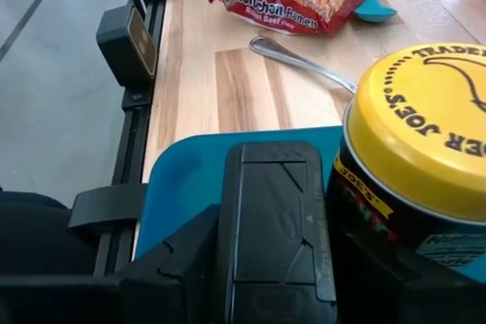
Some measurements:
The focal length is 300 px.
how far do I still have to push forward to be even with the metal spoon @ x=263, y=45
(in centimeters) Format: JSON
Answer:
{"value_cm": 20.0}
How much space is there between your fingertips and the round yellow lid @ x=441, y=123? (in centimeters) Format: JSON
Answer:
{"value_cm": 6.4}
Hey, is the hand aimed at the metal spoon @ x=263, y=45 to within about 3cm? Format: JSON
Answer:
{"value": false}
